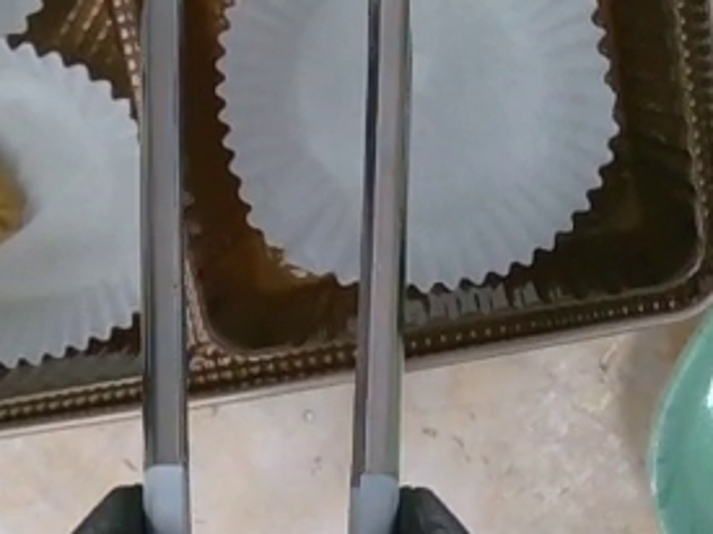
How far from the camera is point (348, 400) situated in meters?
0.265

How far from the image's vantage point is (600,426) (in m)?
0.262

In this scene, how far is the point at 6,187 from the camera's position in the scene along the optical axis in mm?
247

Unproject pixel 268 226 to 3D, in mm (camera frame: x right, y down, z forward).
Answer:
(-19, -8, 233)

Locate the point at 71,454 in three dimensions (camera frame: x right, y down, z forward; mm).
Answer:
(-71, 47, 272)

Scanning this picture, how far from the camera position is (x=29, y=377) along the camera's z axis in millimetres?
230

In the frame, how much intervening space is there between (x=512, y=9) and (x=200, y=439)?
0.123 metres

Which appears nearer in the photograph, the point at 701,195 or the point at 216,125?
the point at 701,195

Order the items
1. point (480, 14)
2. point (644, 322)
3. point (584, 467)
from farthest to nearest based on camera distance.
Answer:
point (584, 467), point (480, 14), point (644, 322)

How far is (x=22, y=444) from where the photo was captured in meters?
0.272

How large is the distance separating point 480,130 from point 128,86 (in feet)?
0.238

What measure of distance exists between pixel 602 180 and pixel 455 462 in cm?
8.0

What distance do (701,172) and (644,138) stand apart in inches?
0.75

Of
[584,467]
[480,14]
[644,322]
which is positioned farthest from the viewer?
[584,467]

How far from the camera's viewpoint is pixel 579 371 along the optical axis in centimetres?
26.0

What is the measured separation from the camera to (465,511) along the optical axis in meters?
0.268

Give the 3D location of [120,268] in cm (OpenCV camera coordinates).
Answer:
(-5.4, 0.1, 25.5)

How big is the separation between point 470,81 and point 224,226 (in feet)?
0.189

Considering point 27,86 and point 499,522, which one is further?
point 499,522

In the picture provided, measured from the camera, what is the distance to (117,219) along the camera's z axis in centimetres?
25.1

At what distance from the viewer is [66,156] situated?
0.246 metres

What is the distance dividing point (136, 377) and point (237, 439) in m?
0.053

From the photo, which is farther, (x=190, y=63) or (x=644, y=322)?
(x=190, y=63)
